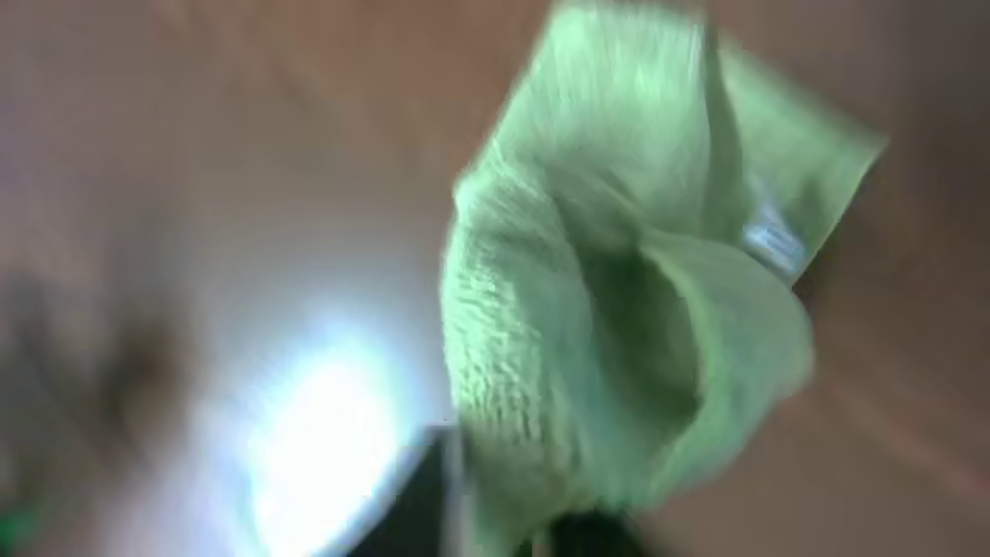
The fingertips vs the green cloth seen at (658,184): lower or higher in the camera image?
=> In the camera image, the fingertips appear lower than the green cloth seen at (658,184).
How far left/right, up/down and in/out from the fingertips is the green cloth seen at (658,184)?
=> The arm brings its fingertips to the green cloth seen at (658,184) by translating the gripper 8.5cm right, 0.7cm up and 18.2cm forward.
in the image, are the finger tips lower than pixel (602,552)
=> No.
